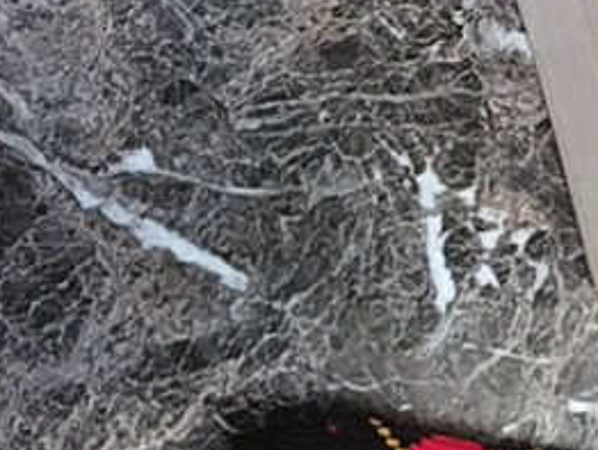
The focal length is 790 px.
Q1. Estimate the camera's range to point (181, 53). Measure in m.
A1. 0.204 metres

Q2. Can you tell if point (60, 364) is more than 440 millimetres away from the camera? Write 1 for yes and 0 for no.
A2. 0

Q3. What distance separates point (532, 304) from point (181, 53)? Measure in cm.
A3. 12.0 centimetres

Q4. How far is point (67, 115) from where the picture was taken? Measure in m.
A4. 0.195 metres

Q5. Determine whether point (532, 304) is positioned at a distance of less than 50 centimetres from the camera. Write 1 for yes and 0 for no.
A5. 1

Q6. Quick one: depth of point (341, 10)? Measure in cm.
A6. 21.6 centimetres

